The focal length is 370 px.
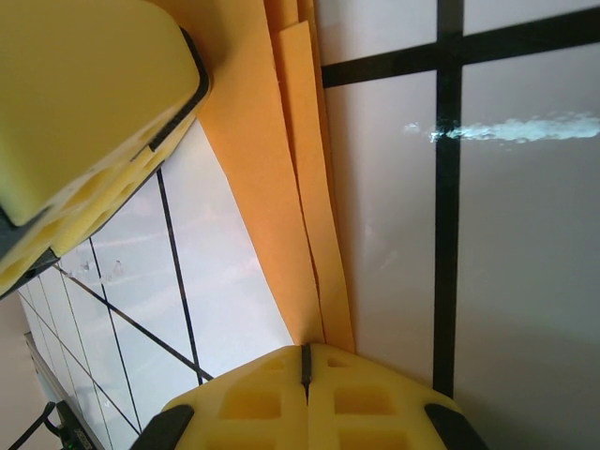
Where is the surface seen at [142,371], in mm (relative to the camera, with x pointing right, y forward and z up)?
(-88, 205, -80)

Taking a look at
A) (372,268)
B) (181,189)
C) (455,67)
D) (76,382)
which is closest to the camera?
(455,67)

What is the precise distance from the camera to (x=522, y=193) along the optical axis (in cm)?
5.3

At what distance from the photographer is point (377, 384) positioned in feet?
0.230

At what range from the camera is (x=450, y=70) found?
0.180 feet

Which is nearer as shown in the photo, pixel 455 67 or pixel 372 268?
pixel 455 67

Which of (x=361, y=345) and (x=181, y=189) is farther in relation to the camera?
(x=181, y=189)

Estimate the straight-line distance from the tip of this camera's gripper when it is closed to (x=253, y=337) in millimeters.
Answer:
26

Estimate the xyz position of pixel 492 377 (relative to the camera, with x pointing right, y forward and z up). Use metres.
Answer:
(0.033, 0.063, -0.026)

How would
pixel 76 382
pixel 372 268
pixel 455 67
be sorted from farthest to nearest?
pixel 76 382, pixel 372 268, pixel 455 67

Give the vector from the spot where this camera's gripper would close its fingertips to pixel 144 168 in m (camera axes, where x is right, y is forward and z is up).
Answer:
(-0.043, 0.005, 0.051)

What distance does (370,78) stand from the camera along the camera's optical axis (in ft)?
0.210

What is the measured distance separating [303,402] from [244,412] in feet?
0.051

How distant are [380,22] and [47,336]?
519 mm

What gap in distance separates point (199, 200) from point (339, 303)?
5.7 cm

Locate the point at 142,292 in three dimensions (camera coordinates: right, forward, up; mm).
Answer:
(-72, 171, -30)

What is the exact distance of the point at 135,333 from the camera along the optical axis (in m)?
0.194

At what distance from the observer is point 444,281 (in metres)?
0.065

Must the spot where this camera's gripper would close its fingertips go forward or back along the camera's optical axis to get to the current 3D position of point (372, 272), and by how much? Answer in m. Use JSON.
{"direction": "back", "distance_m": 0.018}

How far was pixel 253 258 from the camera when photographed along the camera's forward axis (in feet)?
0.336

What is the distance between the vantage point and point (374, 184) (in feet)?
0.227

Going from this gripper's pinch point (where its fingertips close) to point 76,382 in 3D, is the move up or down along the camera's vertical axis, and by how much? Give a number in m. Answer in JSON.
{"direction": "down", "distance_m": 0.126}

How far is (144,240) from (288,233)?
0.304 feet

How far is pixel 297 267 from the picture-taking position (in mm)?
85

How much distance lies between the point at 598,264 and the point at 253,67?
0.066 meters

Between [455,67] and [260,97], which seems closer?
[455,67]
